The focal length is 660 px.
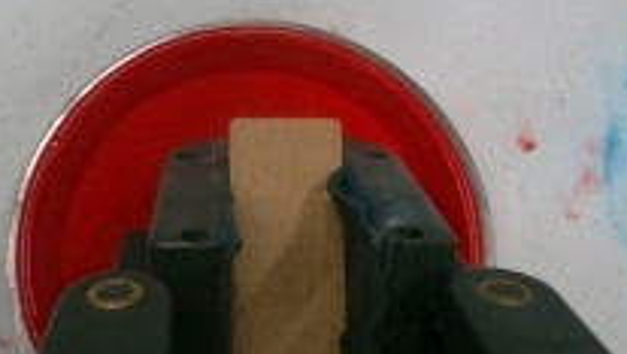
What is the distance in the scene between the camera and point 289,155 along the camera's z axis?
9.8 centimetres

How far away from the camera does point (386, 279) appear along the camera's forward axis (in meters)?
0.08

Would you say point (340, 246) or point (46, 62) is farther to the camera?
point (46, 62)

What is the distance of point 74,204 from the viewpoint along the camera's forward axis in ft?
0.35

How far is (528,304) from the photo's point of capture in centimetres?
7.8

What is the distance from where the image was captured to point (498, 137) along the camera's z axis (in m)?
0.13

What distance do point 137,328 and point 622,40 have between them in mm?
110

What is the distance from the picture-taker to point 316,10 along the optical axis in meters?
0.13

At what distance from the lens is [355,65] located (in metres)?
0.11

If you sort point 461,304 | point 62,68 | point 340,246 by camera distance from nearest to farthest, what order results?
point 461,304 → point 340,246 → point 62,68

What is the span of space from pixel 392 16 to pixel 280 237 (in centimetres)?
5.7

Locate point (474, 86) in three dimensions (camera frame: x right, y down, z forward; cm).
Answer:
(3.0, -1.7, 13.0)

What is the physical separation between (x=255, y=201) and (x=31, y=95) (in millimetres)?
56

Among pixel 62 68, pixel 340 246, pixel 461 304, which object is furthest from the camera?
pixel 62 68

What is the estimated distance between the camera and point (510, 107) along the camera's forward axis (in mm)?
130

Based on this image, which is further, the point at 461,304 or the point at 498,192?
the point at 498,192

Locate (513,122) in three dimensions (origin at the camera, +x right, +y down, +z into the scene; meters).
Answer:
(0.037, -0.010, 0.130)

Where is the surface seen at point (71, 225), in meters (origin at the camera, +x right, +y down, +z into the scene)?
(-0.040, 0.008, 0.106)

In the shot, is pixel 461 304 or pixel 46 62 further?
pixel 46 62

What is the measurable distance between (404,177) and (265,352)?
0.107ft

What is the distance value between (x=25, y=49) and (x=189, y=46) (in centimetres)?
3.7

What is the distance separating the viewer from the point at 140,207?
0.11m

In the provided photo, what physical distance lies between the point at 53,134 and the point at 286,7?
0.05 metres
